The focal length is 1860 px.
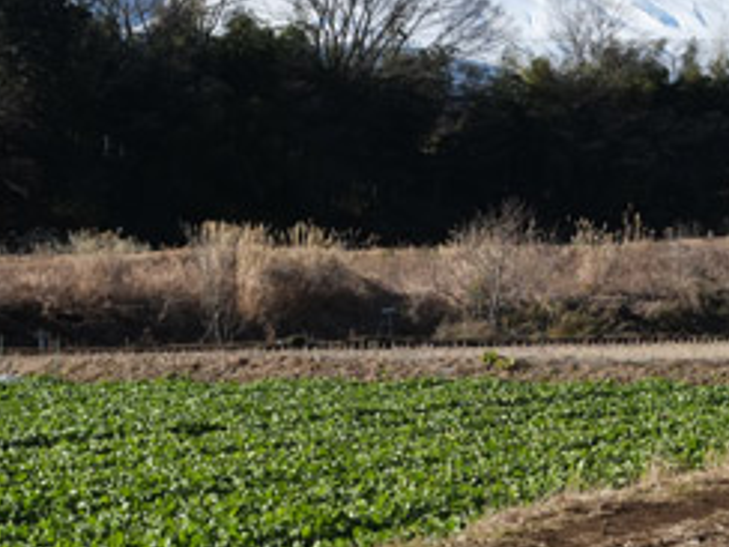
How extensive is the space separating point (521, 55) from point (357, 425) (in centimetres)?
4487

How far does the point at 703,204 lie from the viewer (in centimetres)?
5311

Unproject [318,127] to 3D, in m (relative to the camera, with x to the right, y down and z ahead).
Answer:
(-1.27, -4.05, 51.88)

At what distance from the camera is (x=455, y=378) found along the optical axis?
2514 centimetres

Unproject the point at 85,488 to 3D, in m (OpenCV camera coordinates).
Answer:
(-2.01, 1.56, 13.54)

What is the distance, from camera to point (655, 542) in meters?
10.2

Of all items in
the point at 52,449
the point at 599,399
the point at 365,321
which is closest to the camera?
the point at 52,449

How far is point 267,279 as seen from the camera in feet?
111

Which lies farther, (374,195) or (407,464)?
(374,195)

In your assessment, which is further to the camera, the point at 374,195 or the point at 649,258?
the point at 374,195

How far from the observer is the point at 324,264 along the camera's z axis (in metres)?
35.1

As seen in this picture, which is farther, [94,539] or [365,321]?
[365,321]

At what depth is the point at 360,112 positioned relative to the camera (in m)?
52.3

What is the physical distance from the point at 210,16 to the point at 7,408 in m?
39.7

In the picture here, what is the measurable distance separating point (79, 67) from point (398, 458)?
34046mm

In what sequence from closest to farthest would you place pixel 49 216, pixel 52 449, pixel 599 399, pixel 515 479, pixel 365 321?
1. pixel 515 479
2. pixel 52 449
3. pixel 599 399
4. pixel 365 321
5. pixel 49 216

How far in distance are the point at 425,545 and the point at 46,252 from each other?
2850 centimetres

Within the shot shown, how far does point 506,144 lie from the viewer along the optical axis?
172ft

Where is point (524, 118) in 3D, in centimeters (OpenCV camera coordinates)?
(455, -441, 5287)

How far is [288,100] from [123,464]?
36.9 m

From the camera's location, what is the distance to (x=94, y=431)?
18.5 metres

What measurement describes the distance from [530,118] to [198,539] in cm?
4261

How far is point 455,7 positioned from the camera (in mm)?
61408
